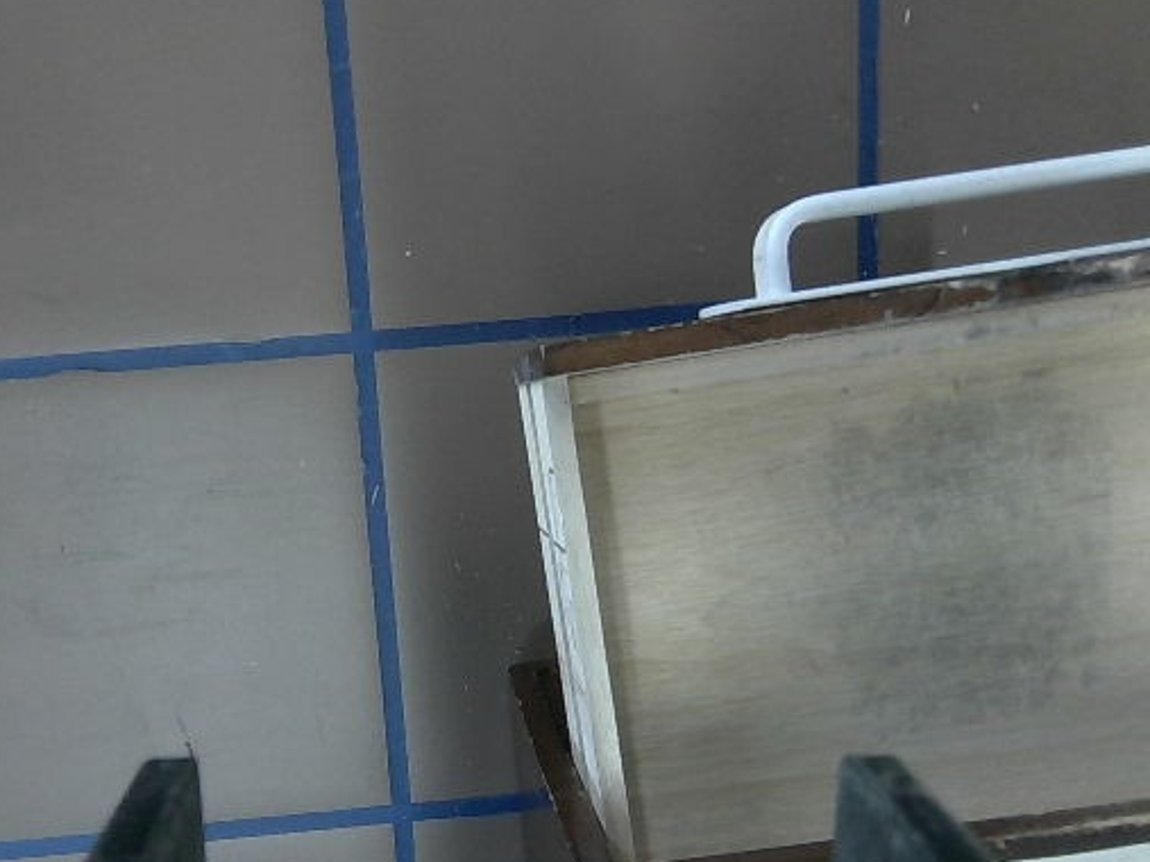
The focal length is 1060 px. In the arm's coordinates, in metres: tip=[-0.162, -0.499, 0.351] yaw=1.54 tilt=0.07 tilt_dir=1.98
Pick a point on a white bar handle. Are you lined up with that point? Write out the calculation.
White bar handle: at (1117, 162)
Where the gripper would land: (434, 464)
Gap right in the picture ~ 0.223 m
Gap up in the picture ~ 0.113 m
Picture right, in the arm's axes = (cos(yaw), sin(yaw)) = (cos(1.54), sin(1.54)) = (0.031, 1.000)
Picture up, in the arm's axes = (-sin(yaw), cos(yaw)) = (-1.000, 0.031)
Move = gap right * picture right + gap up * picture up = 0.223 * (0.031, 1.000) + 0.113 * (-1.000, 0.031) = (-0.106, 0.227) m
New position = tip + move = (-0.162, -0.499) + (-0.106, 0.227) = (-0.268, -0.272) m
Length of the move = sqrt((-0.106)**2 + 0.227**2) = 0.251 m
Lined up (within 0.02 m)? 0.251 >= 0.02, so no
